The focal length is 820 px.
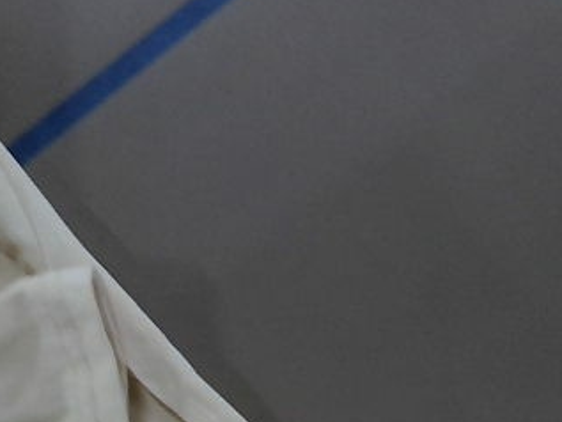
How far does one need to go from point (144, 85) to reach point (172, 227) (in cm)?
5.4

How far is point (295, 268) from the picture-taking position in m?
0.293

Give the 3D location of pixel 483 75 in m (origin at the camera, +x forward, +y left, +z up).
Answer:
(0.289, -0.070, 0.047)

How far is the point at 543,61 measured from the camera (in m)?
0.287

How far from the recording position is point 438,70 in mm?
291

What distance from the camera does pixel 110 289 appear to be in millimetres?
294

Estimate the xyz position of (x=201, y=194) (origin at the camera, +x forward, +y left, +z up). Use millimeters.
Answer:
(299, 29, 6)

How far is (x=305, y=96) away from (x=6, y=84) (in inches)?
4.57

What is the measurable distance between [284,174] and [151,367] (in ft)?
0.276

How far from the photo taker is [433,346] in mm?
286

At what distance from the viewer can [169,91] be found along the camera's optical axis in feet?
0.991

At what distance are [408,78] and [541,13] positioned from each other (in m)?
0.050

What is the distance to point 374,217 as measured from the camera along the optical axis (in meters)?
0.291

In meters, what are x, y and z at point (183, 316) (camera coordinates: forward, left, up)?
(0.297, 0.036, -0.038)

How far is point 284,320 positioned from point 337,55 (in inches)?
3.80

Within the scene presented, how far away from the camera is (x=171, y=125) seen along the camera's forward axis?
0.301m

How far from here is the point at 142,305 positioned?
298 mm

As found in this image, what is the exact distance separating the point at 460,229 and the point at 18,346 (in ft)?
0.537
